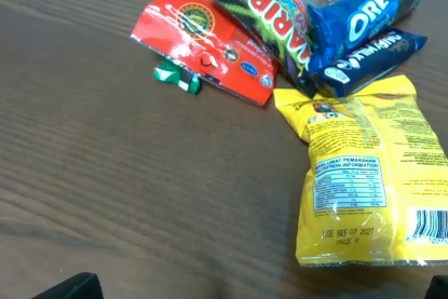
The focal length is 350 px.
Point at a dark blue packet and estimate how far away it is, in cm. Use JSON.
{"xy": [374, 59], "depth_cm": 29.1}
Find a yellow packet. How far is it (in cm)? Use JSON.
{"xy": [383, 216], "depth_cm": 19.2}
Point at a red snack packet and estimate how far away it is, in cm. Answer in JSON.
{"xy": [185, 28], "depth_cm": 26.3}
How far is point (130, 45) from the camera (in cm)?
30.9
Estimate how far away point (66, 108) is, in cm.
26.2
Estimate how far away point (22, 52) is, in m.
0.293
